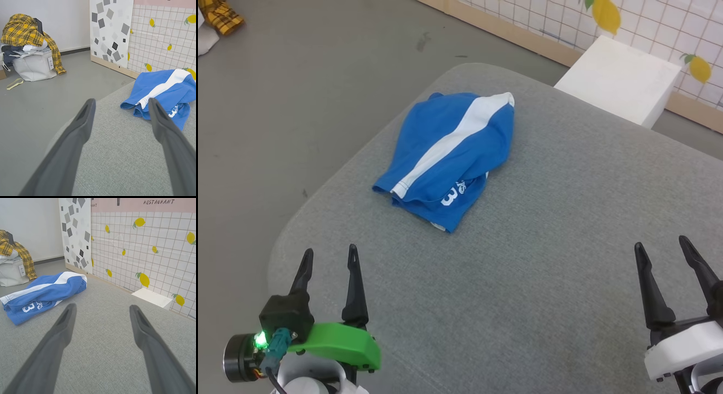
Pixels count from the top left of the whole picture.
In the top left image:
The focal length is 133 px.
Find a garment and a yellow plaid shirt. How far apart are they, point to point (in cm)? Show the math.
Garment: pixel (163, 92), depth: about 32.8 cm
Yellow plaid shirt: pixel (24, 32), depth: about 94.8 cm
Difference in the image plane: about 89.8 cm
Depth difference = 94.8 - 32.8 = 62.0 cm
Distance = sqrt(difference in the image plane^2 + depth difference^2) = sqrt(89.8^2 + 62.0^2) = 109.1 cm
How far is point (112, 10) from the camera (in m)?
1.138
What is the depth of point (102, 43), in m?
1.366
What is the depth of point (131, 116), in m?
0.311
